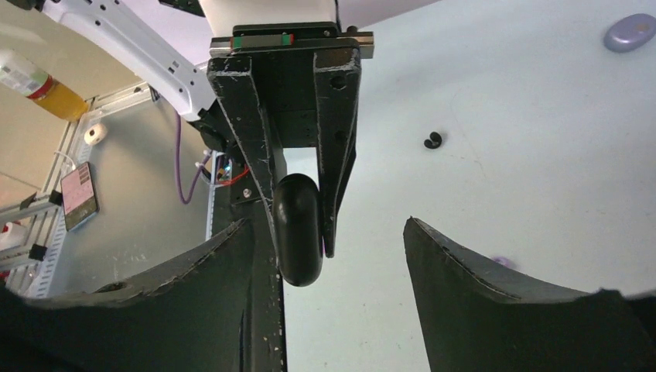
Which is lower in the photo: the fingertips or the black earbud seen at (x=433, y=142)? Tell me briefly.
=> The fingertips are lower in the photo.
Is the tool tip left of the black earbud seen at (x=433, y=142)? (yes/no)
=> yes
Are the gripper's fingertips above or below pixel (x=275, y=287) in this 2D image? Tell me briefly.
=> In the 2D image, the gripper's fingertips are above pixel (x=275, y=287).
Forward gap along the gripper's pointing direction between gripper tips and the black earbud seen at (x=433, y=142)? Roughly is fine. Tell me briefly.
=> 29cm.
